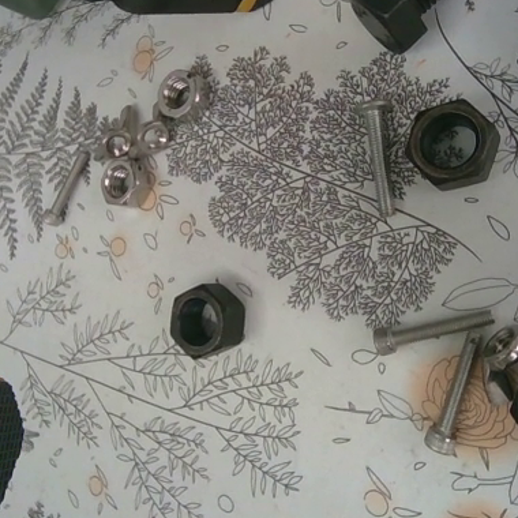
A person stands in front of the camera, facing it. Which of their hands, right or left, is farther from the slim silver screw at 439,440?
right
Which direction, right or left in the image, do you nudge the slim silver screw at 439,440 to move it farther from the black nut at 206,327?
right
